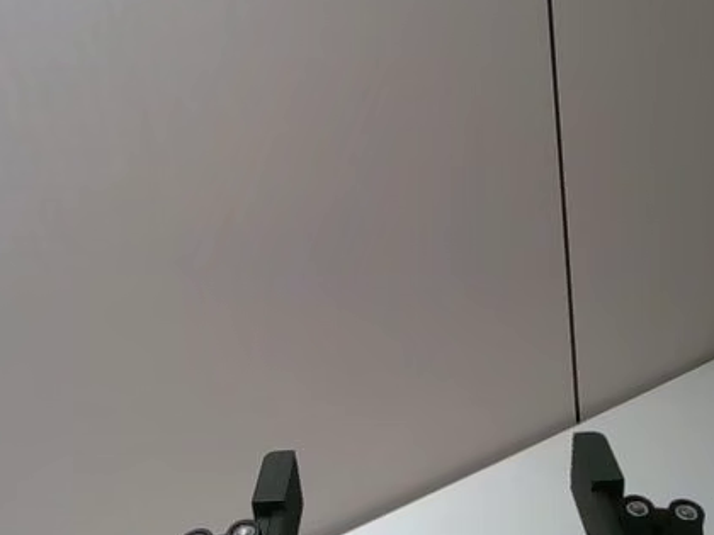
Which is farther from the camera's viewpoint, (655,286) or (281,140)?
(655,286)

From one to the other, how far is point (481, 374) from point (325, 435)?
140 millimetres

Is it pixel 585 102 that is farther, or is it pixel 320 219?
pixel 585 102

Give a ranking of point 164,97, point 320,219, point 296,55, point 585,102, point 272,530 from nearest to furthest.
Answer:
point 272,530 < point 164,97 < point 296,55 < point 320,219 < point 585,102

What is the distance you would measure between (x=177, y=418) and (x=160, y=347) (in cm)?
5.1

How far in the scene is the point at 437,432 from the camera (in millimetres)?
546

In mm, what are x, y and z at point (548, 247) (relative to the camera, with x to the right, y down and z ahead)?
(159, -17, 548)

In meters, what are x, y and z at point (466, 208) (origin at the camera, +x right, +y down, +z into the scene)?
(0.084, -0.046, 0.507)

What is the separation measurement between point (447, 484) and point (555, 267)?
203 mm

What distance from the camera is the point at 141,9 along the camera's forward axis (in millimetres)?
385

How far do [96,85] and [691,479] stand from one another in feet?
1.660

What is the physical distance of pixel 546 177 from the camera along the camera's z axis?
1.746 feet

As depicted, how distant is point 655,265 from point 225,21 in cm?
43.7

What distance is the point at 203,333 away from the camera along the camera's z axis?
44.5 cm

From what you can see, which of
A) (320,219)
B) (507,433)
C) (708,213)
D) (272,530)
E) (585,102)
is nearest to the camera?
(272,530)

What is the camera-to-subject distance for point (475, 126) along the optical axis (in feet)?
1.617

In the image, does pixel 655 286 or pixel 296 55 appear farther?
pixel 655 286

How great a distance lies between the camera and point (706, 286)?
64.3cm

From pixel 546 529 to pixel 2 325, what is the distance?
38.9 cm

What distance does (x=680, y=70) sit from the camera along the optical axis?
56.4cm

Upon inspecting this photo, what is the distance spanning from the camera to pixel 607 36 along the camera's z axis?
1.721 ft

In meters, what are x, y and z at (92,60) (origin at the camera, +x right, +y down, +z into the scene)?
(-0.148, -0.117, 0.381)

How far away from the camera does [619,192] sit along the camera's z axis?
56.8 centimetres
